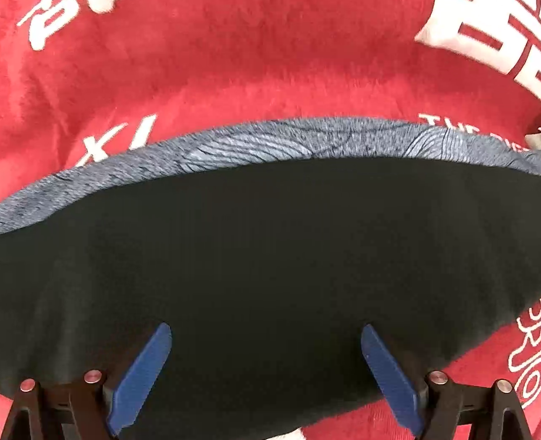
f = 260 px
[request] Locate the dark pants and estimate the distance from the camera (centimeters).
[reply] [263, 267], 13.6 cm
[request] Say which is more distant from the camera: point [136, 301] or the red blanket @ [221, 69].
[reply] red blanket @ [221, 69]
